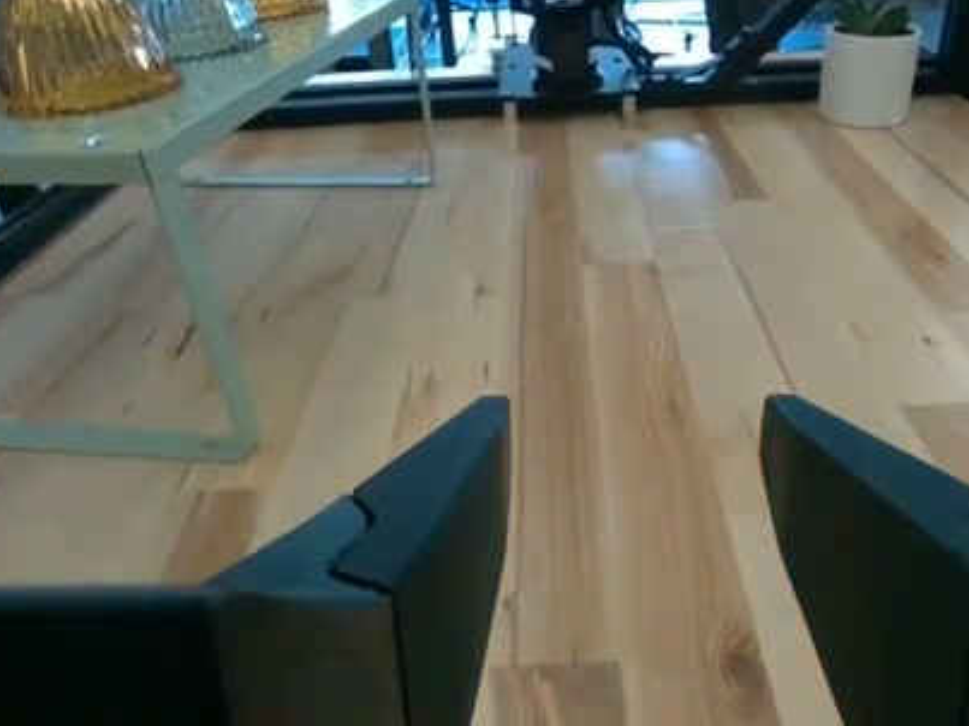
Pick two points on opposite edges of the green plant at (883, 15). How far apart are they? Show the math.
Real span ≈ 6.0 cm
Edges: (835, 15), (910, 15)
Span in pixels = 910 - 835 = 75 px
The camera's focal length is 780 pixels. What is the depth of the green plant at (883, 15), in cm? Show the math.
Distance from the camera = focal length · real span / span in pixels = 780 · 6.0 / 75 = 62.4 cm
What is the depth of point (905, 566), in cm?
7.0
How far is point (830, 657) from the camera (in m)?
0.086
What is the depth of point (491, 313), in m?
0.433
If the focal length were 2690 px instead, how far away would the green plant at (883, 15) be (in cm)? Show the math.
Distance from the camera = focal length · real span / span in pixels = 2690 · 6.0 / 75 = 215.2 cm
